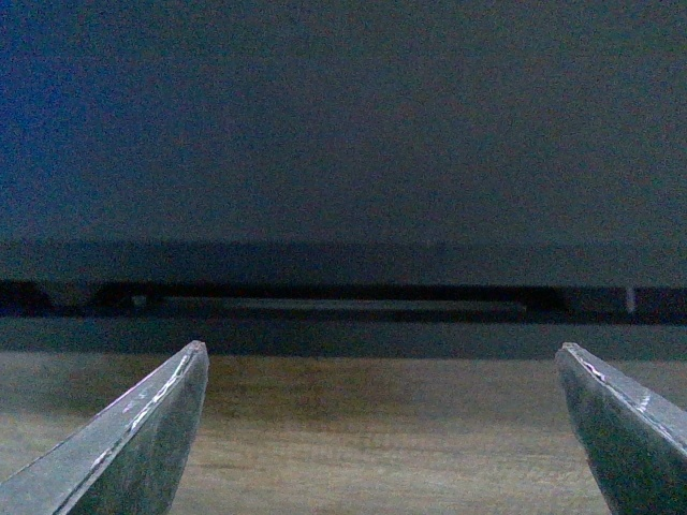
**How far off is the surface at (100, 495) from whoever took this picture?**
6.4 cm

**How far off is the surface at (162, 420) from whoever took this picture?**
8.0 cm

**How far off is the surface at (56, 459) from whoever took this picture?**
6.5 cm

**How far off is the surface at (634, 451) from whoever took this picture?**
7.8 cm

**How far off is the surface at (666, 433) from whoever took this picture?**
7.1 cm

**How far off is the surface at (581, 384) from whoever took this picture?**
9.2 cm

